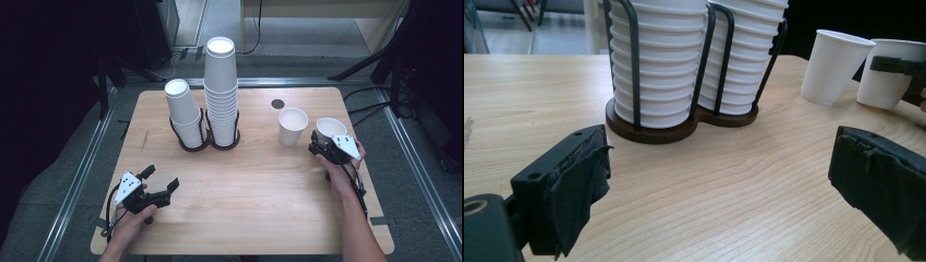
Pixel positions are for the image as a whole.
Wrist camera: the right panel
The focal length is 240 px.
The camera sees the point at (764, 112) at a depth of 35 cm.
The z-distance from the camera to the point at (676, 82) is 22 cm.
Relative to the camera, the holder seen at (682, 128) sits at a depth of 26 cm.
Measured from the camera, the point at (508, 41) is 225 cm away.
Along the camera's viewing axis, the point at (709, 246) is 16 cm out.
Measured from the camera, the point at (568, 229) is 7 cm away.
